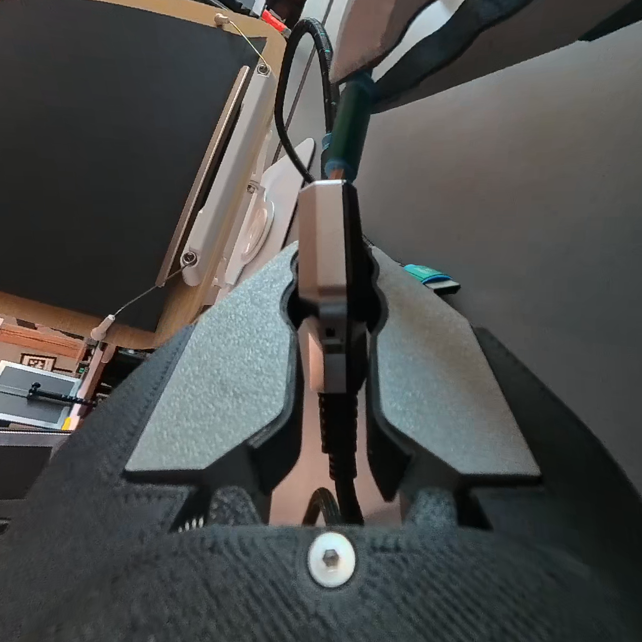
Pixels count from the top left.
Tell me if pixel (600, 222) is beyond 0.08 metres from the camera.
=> yes
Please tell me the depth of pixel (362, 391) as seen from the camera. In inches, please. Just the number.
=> 9.2
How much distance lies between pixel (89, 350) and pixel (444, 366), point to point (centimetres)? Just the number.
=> 338.9
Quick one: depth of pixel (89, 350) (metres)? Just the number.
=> 2.994
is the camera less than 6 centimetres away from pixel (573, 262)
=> no
